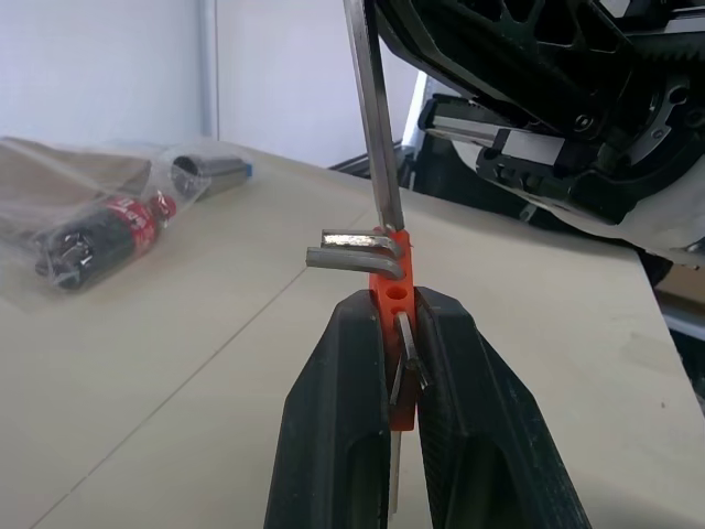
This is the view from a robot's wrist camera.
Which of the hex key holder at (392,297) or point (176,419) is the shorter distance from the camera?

The hex key holder at (392,297) is nearer the lens.

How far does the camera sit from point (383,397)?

The depth is 6.4 cm.

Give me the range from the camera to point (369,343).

7.4 cm from the camera.

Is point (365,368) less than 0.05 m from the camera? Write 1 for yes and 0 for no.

0

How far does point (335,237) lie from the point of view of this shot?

9.2 cm.

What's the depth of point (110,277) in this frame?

That's 42.1 cm.

